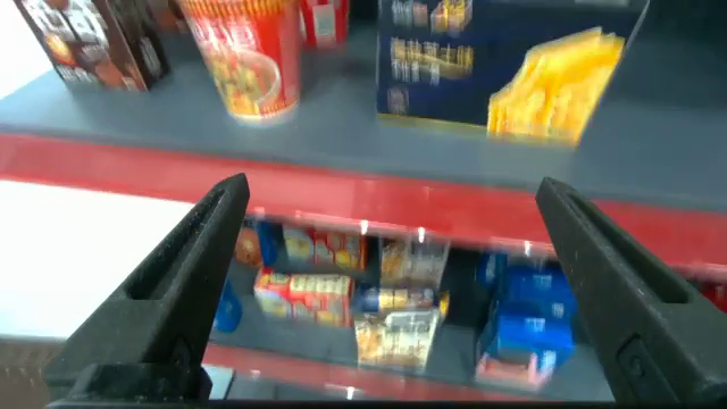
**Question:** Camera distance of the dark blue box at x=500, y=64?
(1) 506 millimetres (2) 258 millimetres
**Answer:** (2) 258 millimetres

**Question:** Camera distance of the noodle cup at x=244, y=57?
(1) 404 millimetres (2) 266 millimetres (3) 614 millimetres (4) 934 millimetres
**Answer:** (2) 266 millimetres

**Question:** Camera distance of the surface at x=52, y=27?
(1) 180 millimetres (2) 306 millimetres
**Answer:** (2) 306 millimetres

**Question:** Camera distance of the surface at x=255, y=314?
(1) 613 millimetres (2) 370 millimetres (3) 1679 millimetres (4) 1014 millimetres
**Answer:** (1) 613 millimetres

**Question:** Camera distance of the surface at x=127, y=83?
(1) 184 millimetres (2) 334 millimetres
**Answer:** (2) 334 millimetres

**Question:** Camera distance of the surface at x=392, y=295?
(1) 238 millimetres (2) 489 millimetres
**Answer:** (2) 489 millimetres

